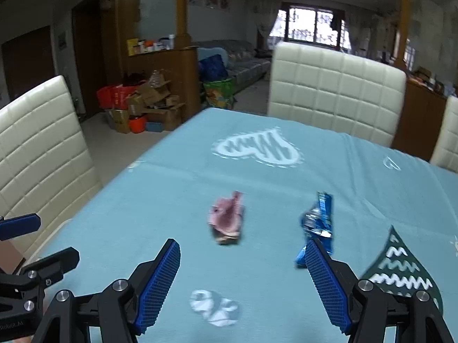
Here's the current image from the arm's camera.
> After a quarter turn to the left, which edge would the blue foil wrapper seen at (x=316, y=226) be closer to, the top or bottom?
top
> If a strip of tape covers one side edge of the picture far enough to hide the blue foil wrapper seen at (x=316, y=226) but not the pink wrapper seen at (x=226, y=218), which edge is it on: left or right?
right
